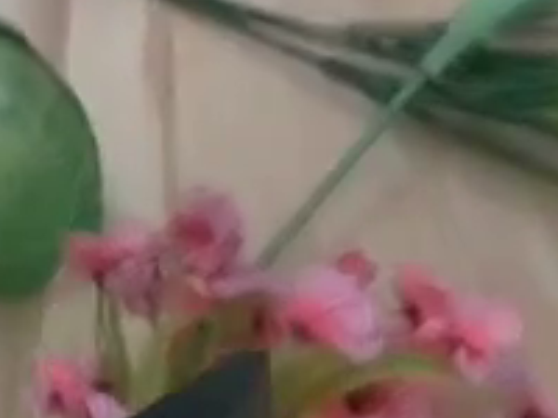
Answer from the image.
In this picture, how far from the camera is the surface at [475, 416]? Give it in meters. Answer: about 0.245 metres
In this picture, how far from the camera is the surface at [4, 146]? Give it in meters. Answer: about 0.274 metres
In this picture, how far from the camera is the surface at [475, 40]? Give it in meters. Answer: about 0.311 metres
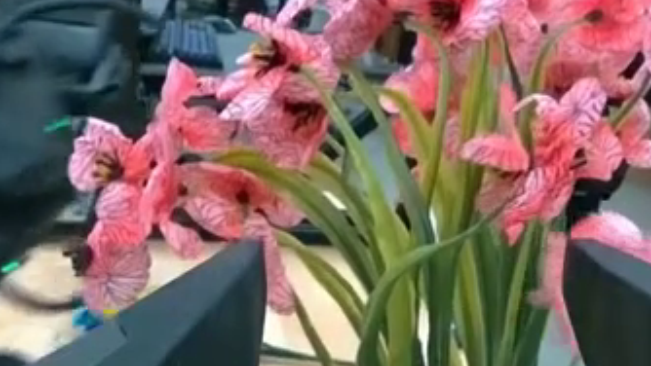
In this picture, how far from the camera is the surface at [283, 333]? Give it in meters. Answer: about 0.616 metres
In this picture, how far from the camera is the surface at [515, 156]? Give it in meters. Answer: about 0.134 metres
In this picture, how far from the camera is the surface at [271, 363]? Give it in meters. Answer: about 0.573 metres
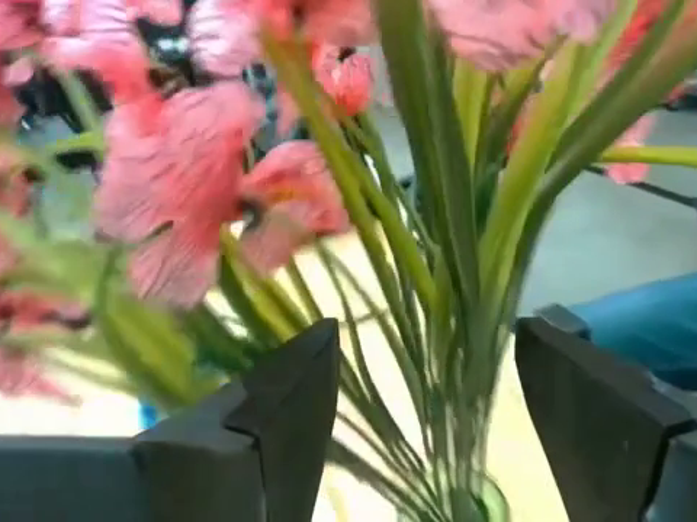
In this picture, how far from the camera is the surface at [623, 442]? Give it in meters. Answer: about 0.063 metres
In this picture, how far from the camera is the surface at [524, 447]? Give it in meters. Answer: about 0.369 metres
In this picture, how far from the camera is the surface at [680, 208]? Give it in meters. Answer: about 2.089 metres
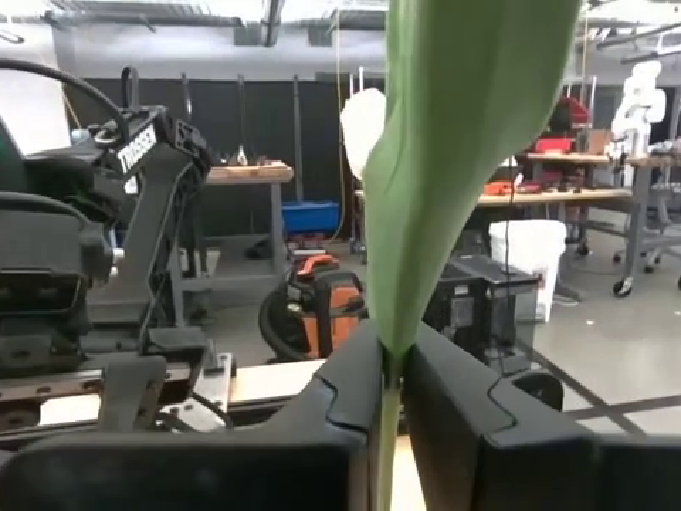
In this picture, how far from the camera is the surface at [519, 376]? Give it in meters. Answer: about 0.488 metres
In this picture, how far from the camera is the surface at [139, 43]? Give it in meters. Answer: about 4.266 metres
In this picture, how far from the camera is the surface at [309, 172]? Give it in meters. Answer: about 4.232 metres
